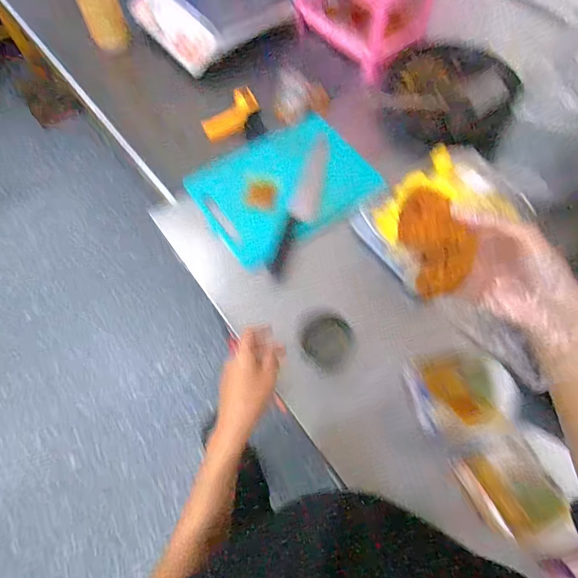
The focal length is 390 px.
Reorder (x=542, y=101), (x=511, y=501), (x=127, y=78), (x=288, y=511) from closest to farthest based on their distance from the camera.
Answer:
(x=288, y=511)
(x=511, y=501)
(x=542, y=101)
(x=127, y=78)

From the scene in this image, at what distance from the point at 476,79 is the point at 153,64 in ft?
2.57

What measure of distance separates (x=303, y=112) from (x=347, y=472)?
70.6 centimetres

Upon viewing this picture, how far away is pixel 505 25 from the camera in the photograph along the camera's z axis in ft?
2.52

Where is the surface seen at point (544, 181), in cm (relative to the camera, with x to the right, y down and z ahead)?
(47.1, -19.9, 72.7)

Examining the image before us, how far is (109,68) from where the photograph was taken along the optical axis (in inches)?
38.58

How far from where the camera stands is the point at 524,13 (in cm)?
73.1

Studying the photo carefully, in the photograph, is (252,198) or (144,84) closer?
(252,198)

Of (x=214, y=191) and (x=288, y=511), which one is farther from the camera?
(x=214, y=191)

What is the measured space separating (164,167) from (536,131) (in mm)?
900

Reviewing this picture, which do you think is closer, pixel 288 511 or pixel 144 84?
pixel 288 511

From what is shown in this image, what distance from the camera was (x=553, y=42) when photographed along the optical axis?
0.71 meters

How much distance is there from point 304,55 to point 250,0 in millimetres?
191

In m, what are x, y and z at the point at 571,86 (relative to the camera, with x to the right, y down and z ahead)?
(0.448, -0.322, 0.621)

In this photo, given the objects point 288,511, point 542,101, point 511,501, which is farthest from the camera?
point 542,101

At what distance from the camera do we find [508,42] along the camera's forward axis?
2.568 ft

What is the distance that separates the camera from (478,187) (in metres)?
0.69

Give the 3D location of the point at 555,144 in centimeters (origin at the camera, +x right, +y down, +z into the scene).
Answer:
(46.0, -25.1, 67.9)

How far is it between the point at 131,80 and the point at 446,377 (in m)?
1.03

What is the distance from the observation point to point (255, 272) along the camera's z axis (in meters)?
0.70

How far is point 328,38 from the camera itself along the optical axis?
3.054 ft

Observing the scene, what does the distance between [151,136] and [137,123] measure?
47 mm

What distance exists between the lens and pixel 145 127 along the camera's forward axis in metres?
1.07
